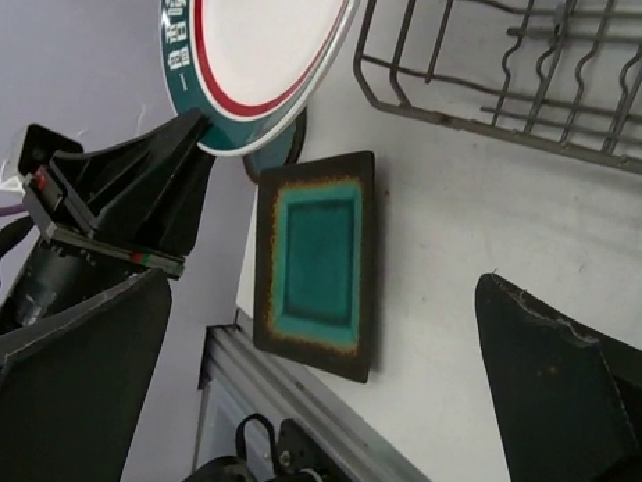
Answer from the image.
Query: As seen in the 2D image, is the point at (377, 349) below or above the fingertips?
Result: below
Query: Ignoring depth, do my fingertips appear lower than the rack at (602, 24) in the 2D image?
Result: yes
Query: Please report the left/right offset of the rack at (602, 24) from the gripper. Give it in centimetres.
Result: right by 16.3
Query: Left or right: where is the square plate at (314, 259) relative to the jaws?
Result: left
